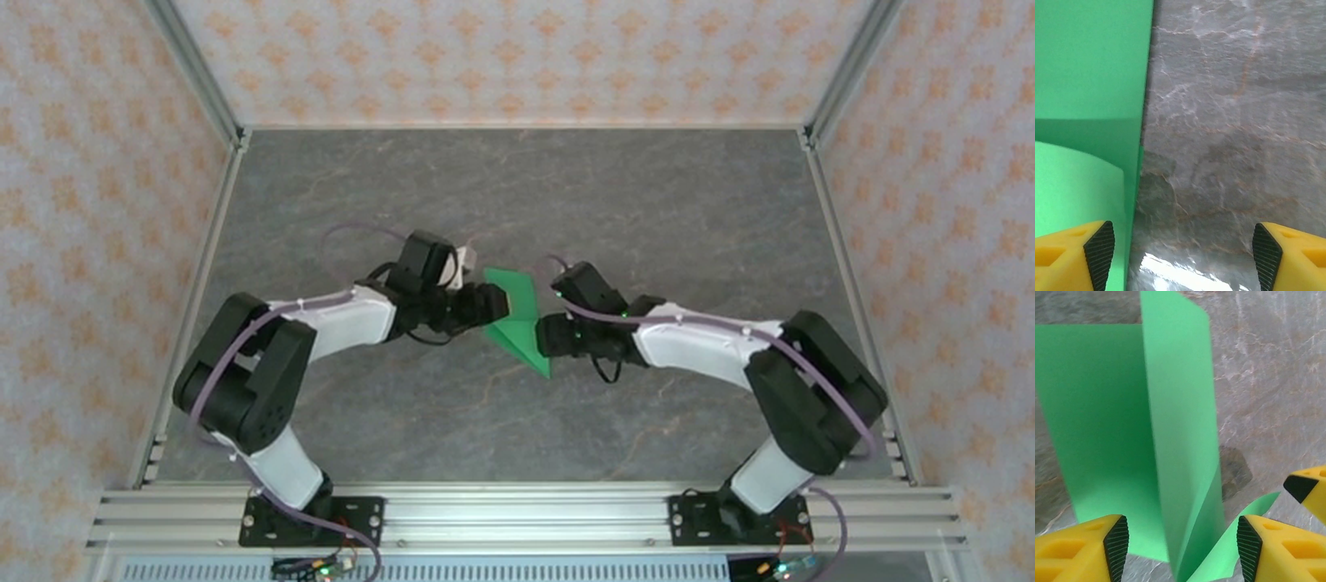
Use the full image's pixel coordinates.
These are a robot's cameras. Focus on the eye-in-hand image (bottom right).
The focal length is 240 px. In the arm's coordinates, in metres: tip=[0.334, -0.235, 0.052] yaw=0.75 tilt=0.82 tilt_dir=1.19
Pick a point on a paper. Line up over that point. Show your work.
Paper: at (1097, 424)
Spot straight below the gripper: (1131, 499)
Gap right in the image ≈ -0.015 m
Gap up in the image ≈ 0.038 m
Image right, in the arm's axes = (cos(yaw), sin(yaw)) = (cos(0.75), sin(0.75)) = (0.732, 0.682)
Image up, in the arm's axes = (-sin(yaw), cos(yaw)) = (-0.682, 0.732)
Move = gap right × image right + gap up × image up = -0.015 × (0.732, 0.682) + 0.038 × (-0.682, 0.732) = (-0.037, 0.018) m
Target = tip + move = (0.334, -0.235) + (-0.037, 0.018) = (0.297, -0.217) m
Distance to move = √((-0.037)² + 0.018²) = 0.041 m
Lined up before moving (within 0.02 m)? 0.041 ≥ 0.02, so no
